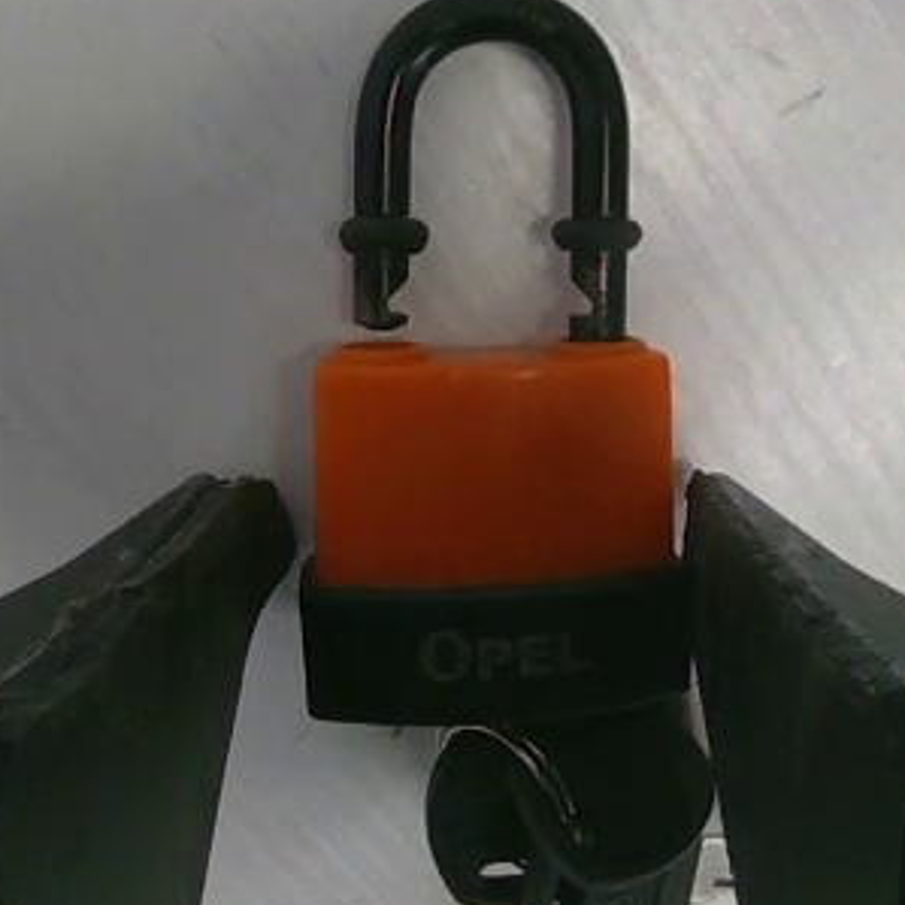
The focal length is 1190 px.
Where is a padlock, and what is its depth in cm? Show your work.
Position in the image: (494, 576)
Edges: (328, 355), (664, 355)
Size in pixels = 664 - 328 = 336 px
Real size ≈ 3.9 cm
Distance from the camera = focal length · real size / size in pixels = 1190 · 3.9 / 336 = 13.8 cm
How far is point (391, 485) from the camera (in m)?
0.134
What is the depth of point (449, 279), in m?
0.149
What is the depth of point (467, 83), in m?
0.144
